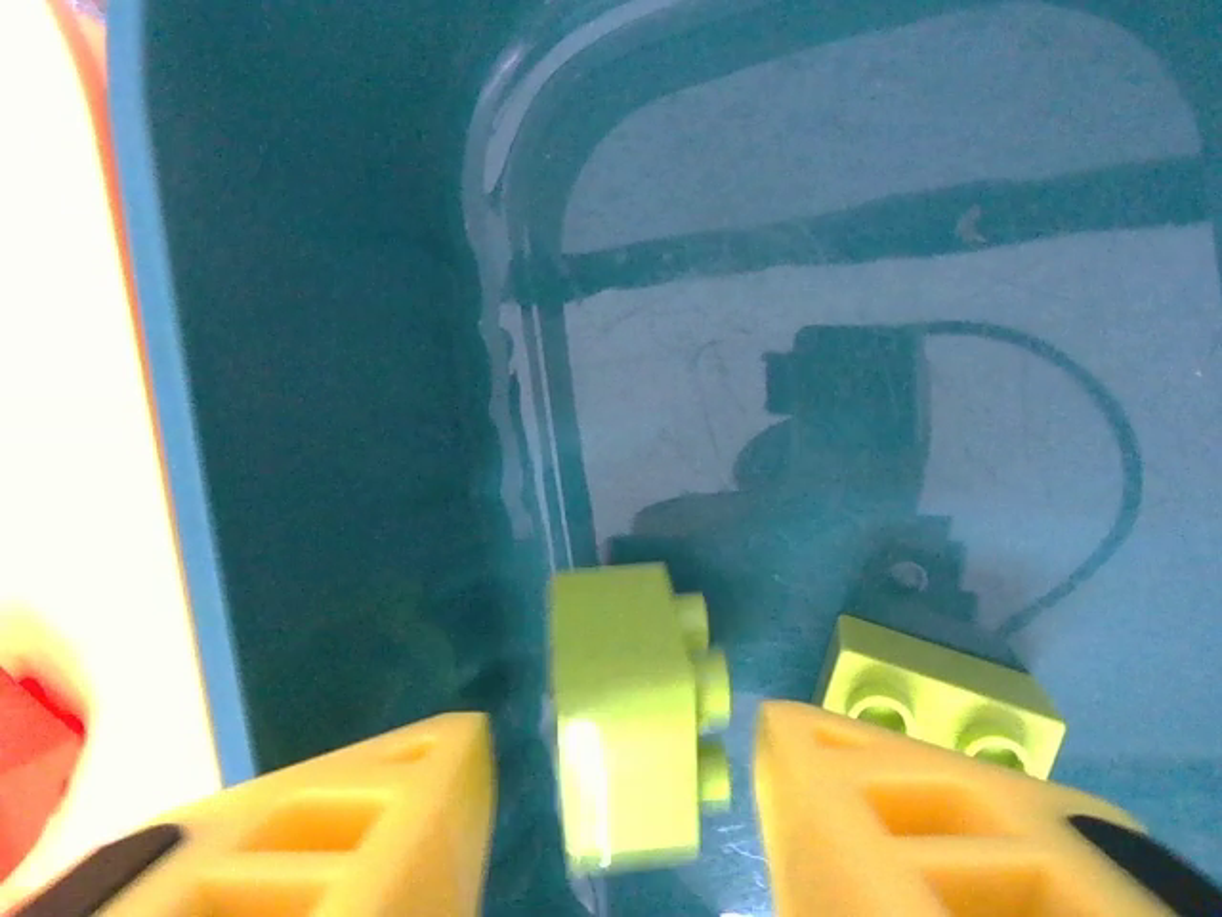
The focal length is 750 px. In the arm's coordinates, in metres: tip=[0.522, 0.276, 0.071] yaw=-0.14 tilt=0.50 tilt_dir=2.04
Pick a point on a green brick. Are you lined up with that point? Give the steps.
Green brick: at (627, 736)
Spot straight below the gripper: (642, 713)
Gap right in the picture ~ -0.002 m
Gap up in the picture ~ -0.003 m
Picture right, in the arm's axes = (cos(yaw), sin(yaw)) = (cos(-0.14), sin(-0.14)) = (0.990, -0.140)
Picture up, in the arm's axes = (-sin(yaw), cos(yaw)) = (0.140, 0.990)
Move = gap right * picture right + gap up * picture up = -0.002 * (0.990, -0.140) + (-0.003) * (0.140, 0.990) = (-0.002, -0.003) m
New position = tip + move = (0.522, 0.276) + (-0.002, -0.003) = (0.520, 0.273) m
Length of the move = sqrt((-0.002)**2 + (-0.003)**2) = 0.004 m
Lined up (within 0.02 m)? 0.004 < 0.02, so yes
